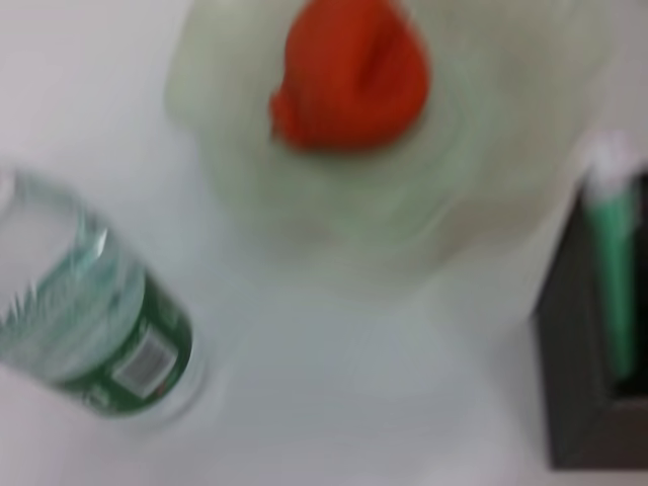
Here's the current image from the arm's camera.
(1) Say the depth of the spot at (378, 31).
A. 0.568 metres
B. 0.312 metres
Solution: B
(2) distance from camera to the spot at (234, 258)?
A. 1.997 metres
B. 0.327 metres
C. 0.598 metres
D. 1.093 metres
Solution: B
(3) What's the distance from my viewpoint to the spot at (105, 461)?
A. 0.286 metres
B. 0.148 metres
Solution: A
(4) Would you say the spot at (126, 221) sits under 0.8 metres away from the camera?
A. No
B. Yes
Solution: B
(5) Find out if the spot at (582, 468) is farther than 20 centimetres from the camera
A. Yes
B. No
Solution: A
